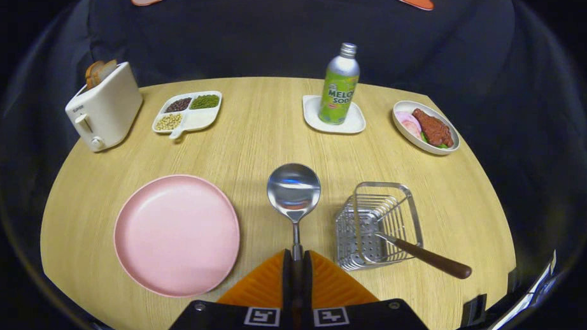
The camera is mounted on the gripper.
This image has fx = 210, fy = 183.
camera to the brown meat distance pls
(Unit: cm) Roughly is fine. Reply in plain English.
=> Maybe 41 centimetres.
